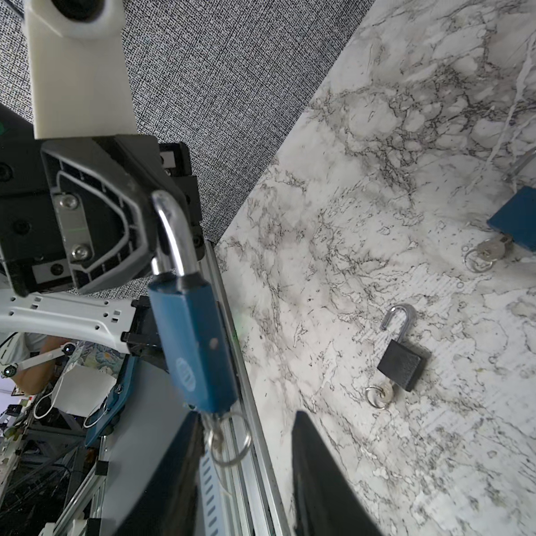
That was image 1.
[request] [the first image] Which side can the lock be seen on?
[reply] right
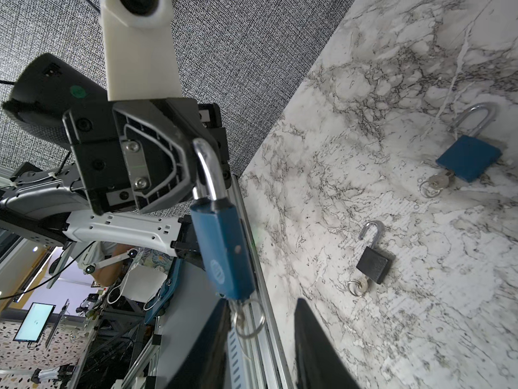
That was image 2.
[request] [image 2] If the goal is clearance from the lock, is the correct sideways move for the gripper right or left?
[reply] left
